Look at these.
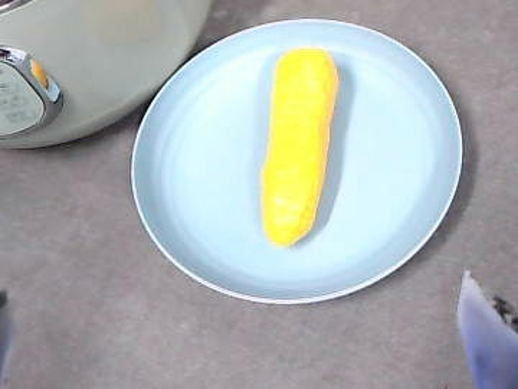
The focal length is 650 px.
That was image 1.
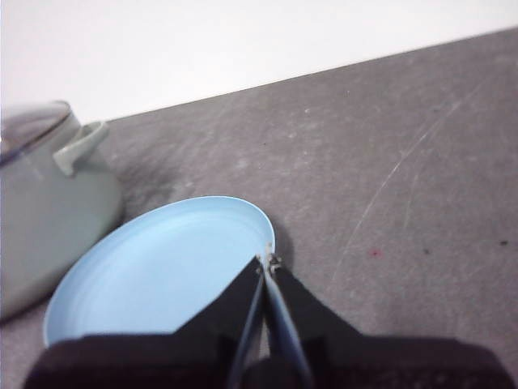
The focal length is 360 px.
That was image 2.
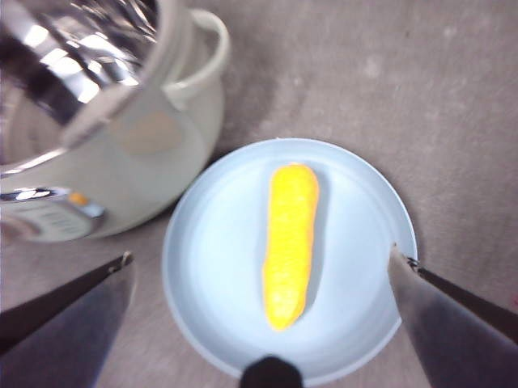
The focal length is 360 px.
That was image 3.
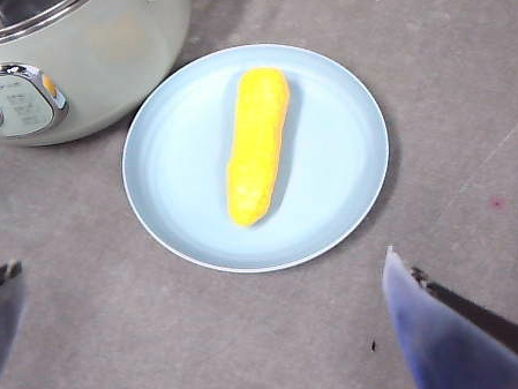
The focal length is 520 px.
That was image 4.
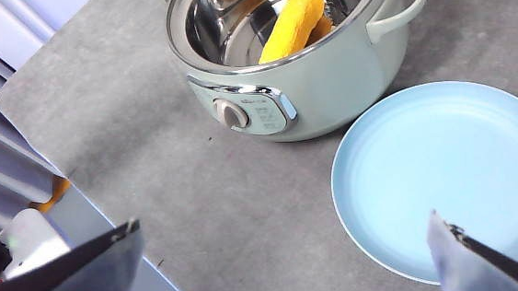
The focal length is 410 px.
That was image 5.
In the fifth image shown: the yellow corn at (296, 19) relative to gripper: 0.9 cm to the right; 4.3 cm up; 35.4 cm forward
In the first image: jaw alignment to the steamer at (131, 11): 6.3 cm to the left; 2.8 cm up
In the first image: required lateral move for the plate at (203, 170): Left
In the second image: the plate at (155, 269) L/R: Left
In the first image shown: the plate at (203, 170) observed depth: 41.6 cm
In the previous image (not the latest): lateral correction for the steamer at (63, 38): 9.7 cm to the left
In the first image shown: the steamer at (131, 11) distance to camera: 37.7 cm
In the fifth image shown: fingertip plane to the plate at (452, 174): 23.3 cm
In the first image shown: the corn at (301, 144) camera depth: 37.5 cm
